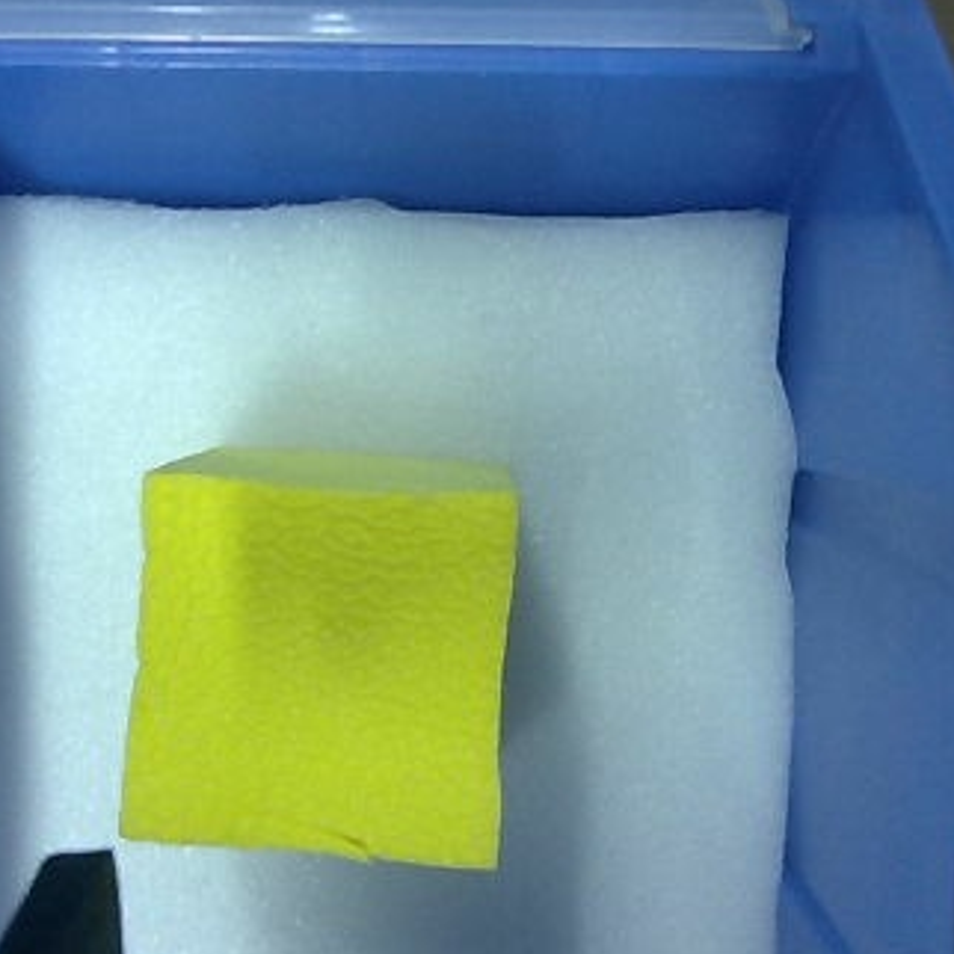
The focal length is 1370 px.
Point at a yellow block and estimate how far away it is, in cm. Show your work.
Pixel: (330, 656)
Edges: (138, 643), (505, 668)
Span in pixels = √((505 − 138)² + (668 − 643)²) = 368 px
True span ≈ 5.8 cm
Depth = focal length × true span / span in pixels = 1370 × 5.8 / 368 = 21.6 cm
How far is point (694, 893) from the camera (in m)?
0.275
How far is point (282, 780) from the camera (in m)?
0.215
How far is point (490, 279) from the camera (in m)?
0.276
